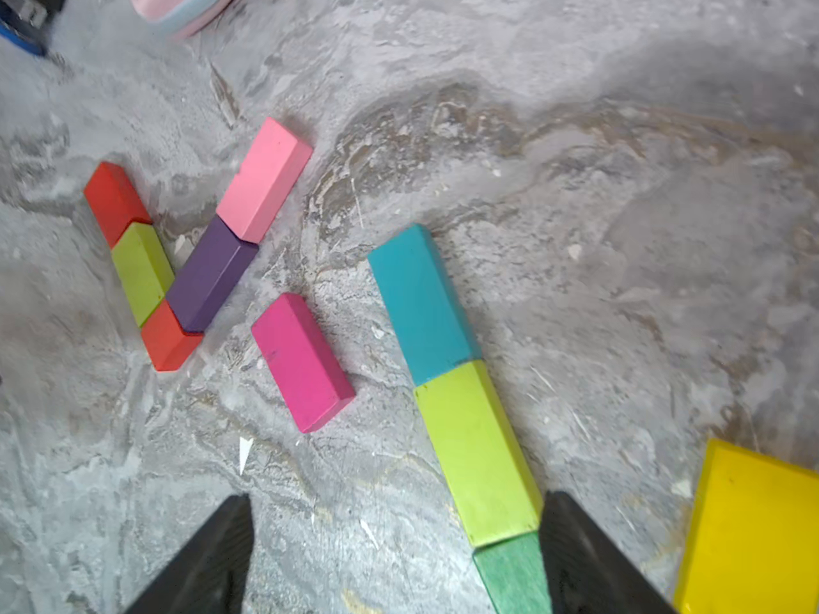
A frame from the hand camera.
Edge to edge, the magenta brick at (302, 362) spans 3.2 cm.
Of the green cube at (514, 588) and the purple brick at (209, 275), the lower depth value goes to the green cube.
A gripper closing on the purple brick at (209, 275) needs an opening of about 3.2 cm.
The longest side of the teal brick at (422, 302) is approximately 6.0 cm.
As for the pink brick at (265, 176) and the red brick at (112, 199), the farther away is the red brick.
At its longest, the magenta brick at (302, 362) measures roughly 6.3 cm.
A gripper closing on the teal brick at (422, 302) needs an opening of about 3.1 cm.
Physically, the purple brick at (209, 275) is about 6.1 cm in length.
